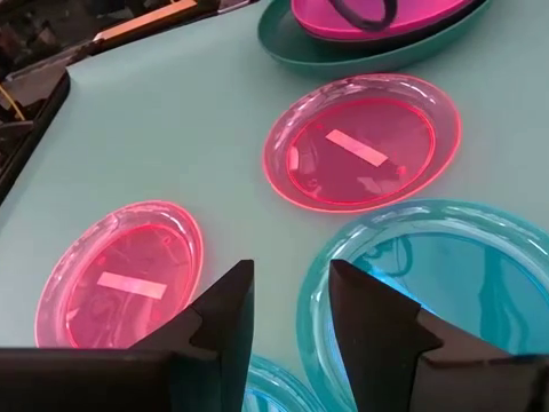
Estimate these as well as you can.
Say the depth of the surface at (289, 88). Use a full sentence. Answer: The range from the camera to the surface at (289, 88) is 381mm.
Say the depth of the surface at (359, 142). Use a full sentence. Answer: The range from the camera to the surface at (359, 142) is 306mm.
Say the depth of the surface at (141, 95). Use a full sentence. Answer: The range from the camera to the surface at (141, 95) is 481mm.
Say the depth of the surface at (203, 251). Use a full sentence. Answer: The range from the camera to the surface at (203, 251) is 282mm.
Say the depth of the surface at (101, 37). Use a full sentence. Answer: The range from the camera to the surface at (101, 37) is 641mm.
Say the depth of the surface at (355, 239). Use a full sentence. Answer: The range from the camera to the surface at (355, 239) is 251mm.
